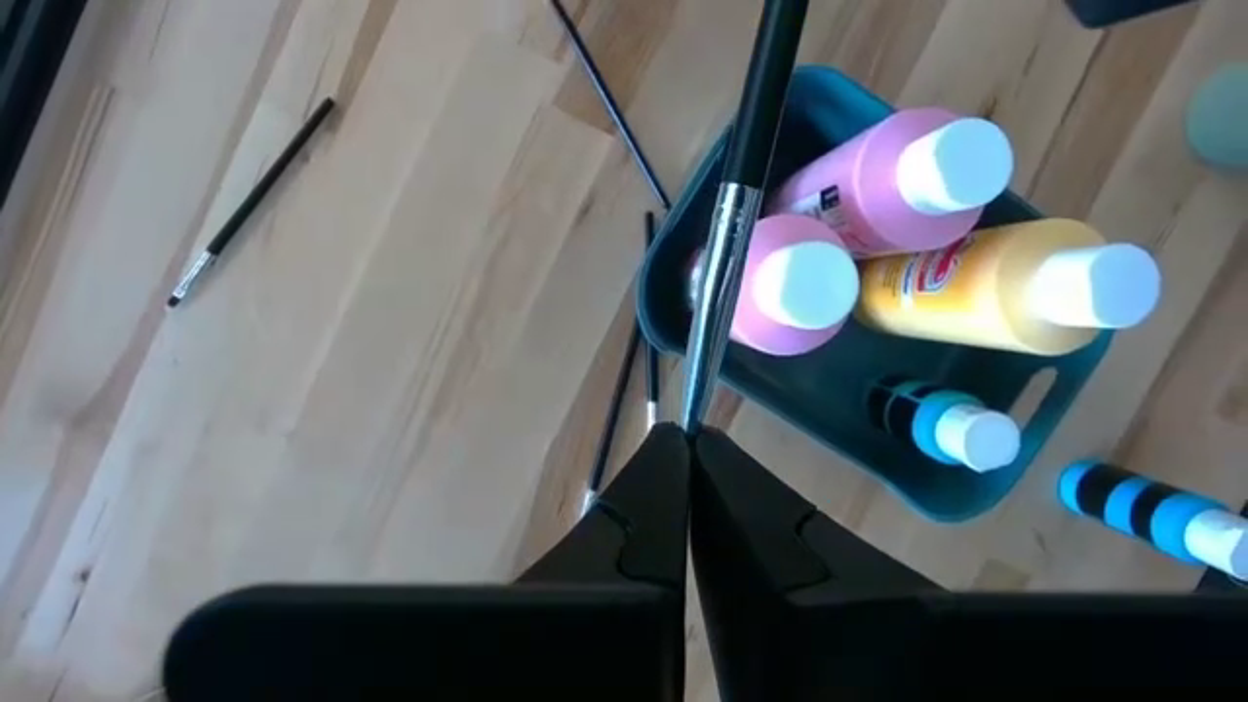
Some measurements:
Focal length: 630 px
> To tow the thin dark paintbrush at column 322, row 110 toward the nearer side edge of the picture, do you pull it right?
no
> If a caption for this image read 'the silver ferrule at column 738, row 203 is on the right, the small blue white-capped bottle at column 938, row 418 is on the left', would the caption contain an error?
yes
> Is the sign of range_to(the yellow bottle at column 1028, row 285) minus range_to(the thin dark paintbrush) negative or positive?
negative
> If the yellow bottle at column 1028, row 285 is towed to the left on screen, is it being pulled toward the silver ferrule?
yes
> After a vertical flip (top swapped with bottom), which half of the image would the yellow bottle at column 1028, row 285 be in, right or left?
right
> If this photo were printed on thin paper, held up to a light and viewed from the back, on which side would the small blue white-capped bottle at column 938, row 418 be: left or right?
left
